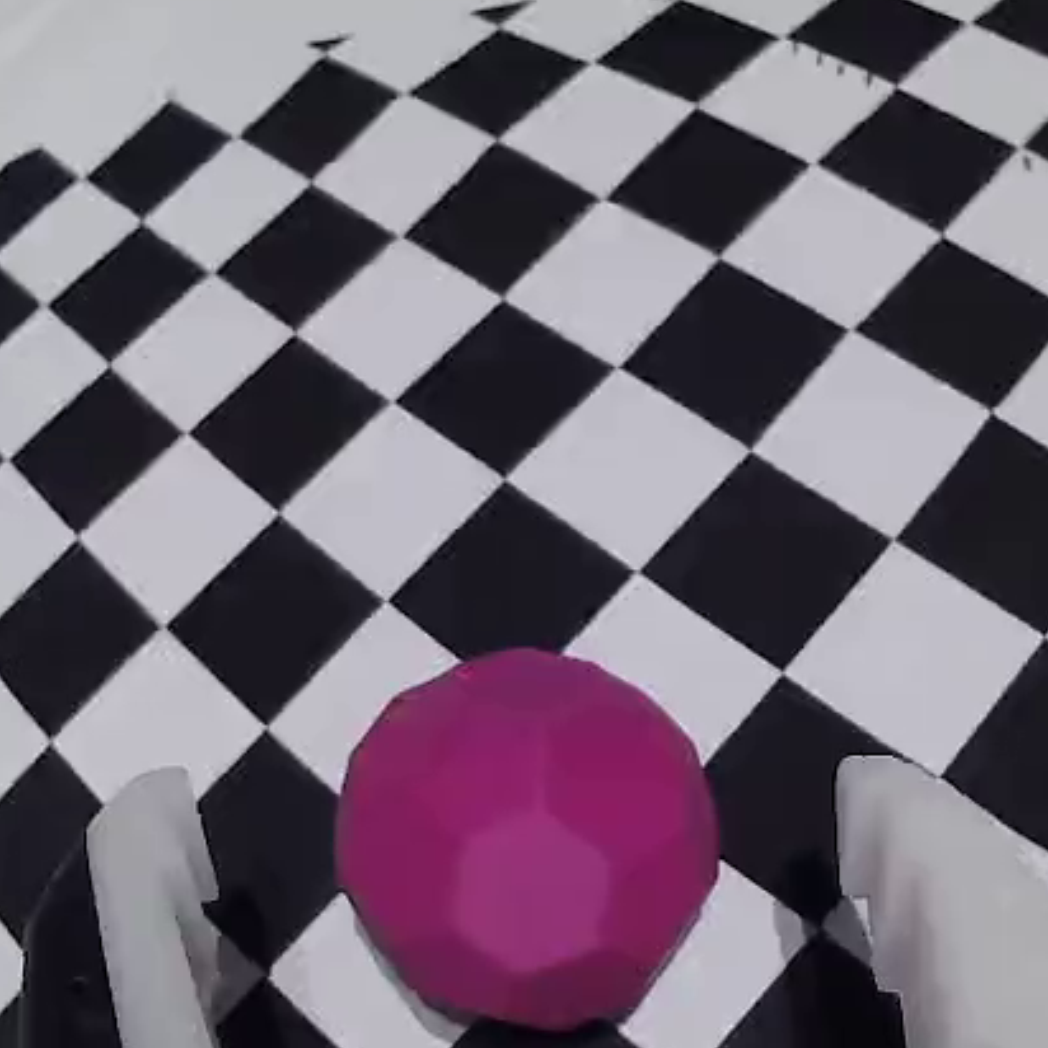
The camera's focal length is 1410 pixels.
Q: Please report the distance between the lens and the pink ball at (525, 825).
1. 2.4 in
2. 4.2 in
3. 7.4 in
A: 2
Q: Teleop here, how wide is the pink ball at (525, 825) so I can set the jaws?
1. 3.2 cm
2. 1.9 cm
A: 1
